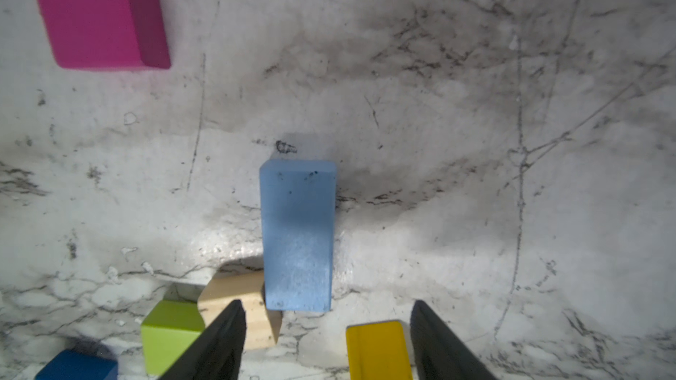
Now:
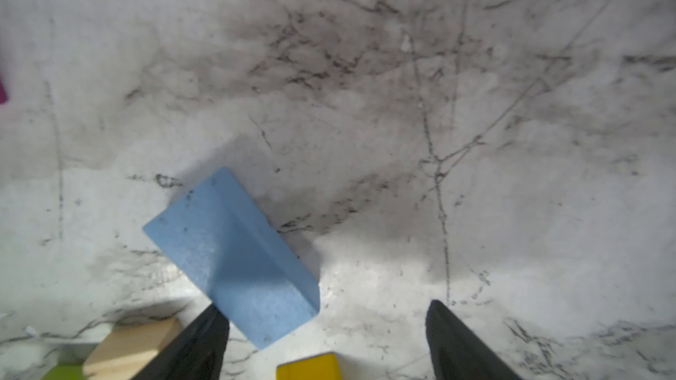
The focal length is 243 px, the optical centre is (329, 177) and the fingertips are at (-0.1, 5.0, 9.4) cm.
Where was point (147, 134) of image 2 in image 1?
[276, 105]
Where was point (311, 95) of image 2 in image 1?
[422, 82]
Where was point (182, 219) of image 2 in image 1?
[291, 182]
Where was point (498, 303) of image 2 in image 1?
[561, 293]
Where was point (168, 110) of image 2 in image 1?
[297, 85]
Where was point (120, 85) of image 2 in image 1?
[262, 61]
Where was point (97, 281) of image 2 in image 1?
[210, 230]
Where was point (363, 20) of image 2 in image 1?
[479, 19]
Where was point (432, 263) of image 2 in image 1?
[504, 247]
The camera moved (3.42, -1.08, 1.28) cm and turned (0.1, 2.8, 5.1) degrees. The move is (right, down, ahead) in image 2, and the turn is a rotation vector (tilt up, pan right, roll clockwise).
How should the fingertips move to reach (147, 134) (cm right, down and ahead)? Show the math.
Match in image 1: (276, 105)
Lens distortion: small
With the camera's turn undone = (276, 105) rotated by (-0.1, -2.8, -5.1) degrees = (257, 110)
Shift in x = 257 - 147 = 110 px
Pixels from centre = 257 - 329 = -72 px
Depth = (focal length * move right - pixels from centre * move ahead) / shift = (243 * 3.42 - (-72) * 1.28) / 110 = (831.06 - (-92.16)) / 110 = 923.22 / 110 = 8.4 cm
Right of the camera = (x - centre x) * depth / focal length = (147 - 329) * 8.4 / 243 = -6.3 cm
Down from the camera = (y - centre y) * depth / focal length = (134 - 177) * 8.4 / 243 = -1.5 cm
From the fingertips = (right, down, depth) - fingertips = (-6.3, -1.5, 8.4) - (-0.1, 5.0, 9.4) = (-6.2, -6.5, -1.0) cm
Between the fingers? no
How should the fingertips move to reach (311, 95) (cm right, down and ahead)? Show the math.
Match in image 1: (422, 82)
Lens distortion: small
With the camera's turn undone = (422, 82) rotated by (-0.1, -2.8, -5.1) degrees = (400, 77)
Shift in x = 400 - 311 = 89 px
Pixels from centre = 400 - 329 = 71 px
Depth = (focal length * move right - pixels from centre * move ahead) / shift = (243 * 3.42 - 71 * 1.28) / 89 = (831.06 - 90.88) / 89 = 740.18 / 89 = 8.3 cm
Right of the camera: about -0.6 cm
Down from the camera: about -2.6 cm
From the fingertips = (right, down, depth) - fingertips = (-0.6, -2.6, 8.3) - (-0.1, 5.0, 9.4) = (-0.5, -7.6, -1.1) cm
Between the fingers? no
